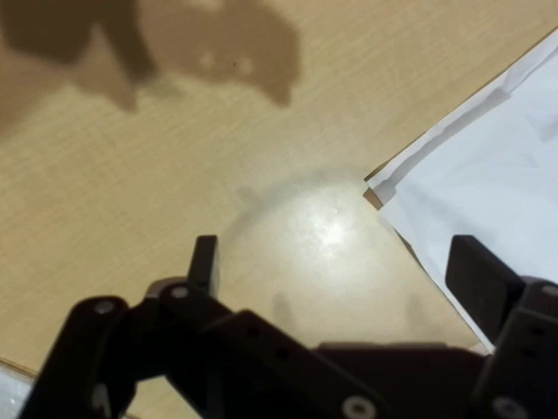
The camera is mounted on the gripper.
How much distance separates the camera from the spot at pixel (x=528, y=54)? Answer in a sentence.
The camera is 0.294 metres from the spot at pixel (x=528, y=54).

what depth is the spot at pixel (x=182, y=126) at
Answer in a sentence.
The depth is 0.275 metres.

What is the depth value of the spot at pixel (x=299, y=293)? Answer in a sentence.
I'd say 0.321 metres.

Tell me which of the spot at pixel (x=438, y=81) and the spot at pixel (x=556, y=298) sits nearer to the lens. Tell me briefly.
The spot at pixel (x=556, y=298), it seems.

